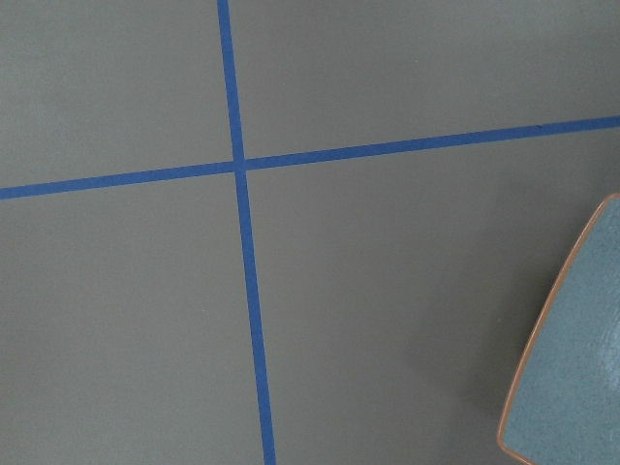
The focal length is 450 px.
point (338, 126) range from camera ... 401 mm
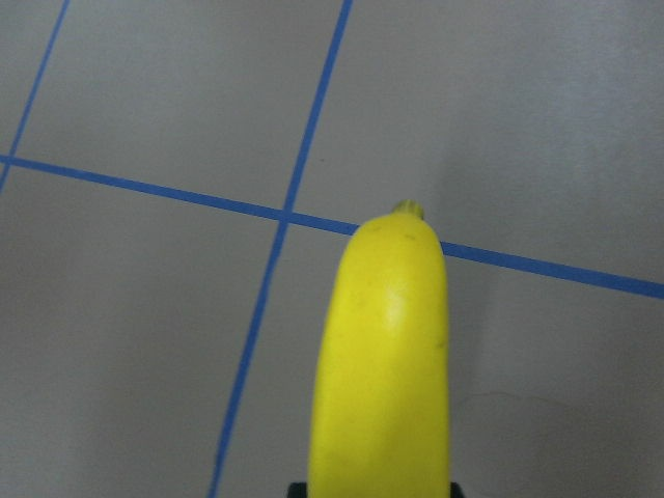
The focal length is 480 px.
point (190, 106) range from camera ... 501 mm
